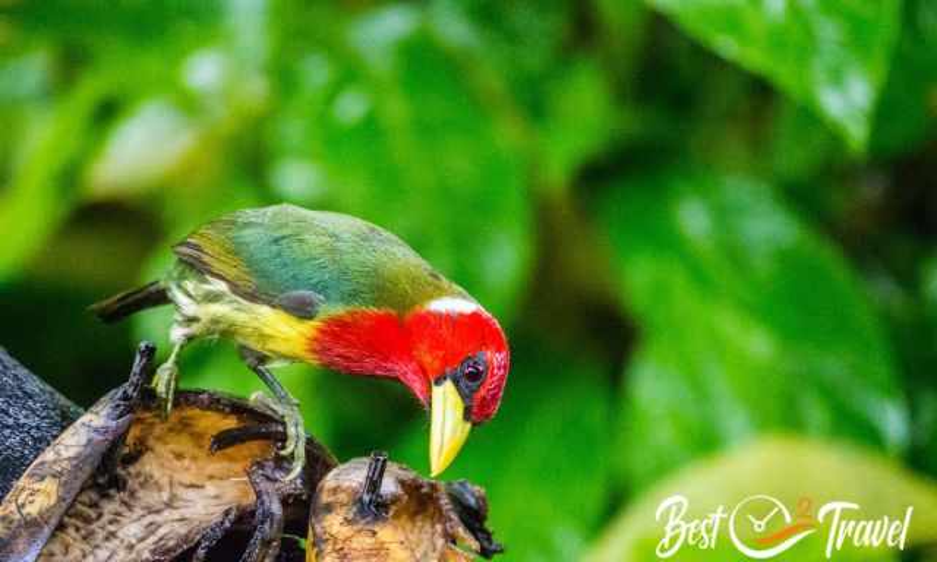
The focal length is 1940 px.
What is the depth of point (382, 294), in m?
0.535
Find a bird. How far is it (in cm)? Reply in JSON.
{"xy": [328, 315], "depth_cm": 53.0}
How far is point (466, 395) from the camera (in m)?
0.519
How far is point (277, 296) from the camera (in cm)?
53.8
